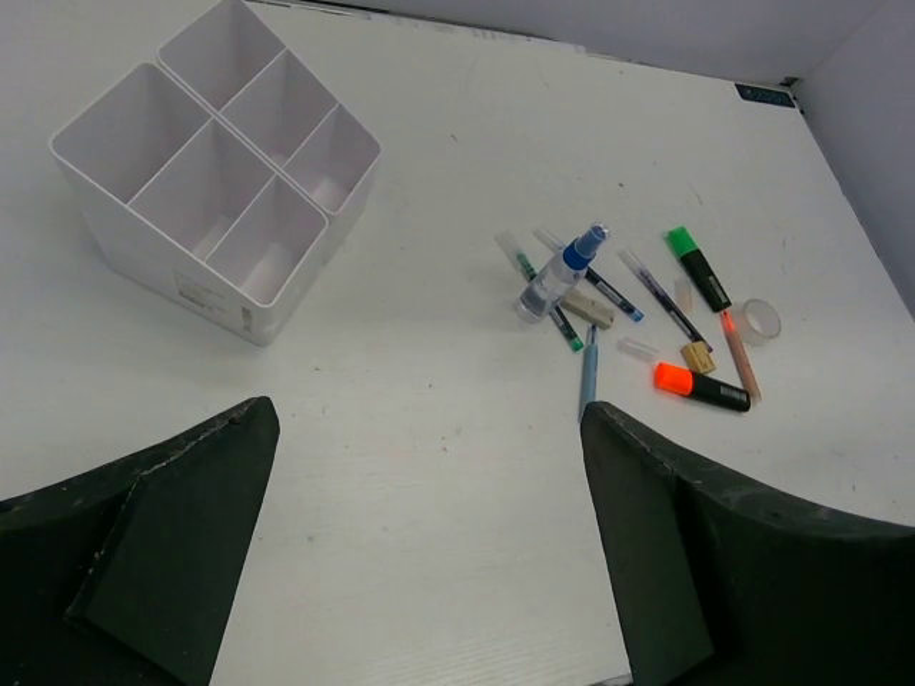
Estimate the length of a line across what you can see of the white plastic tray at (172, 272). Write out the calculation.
Physical span ≈ 21.6 cm
Edge pixels: (125, 274), (323, 86)
Apparent span = √((323 - 125)² + (274 - 86)²) = 273 px
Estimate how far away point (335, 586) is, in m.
0.395
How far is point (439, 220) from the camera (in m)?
0.555
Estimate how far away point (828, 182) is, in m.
0.791
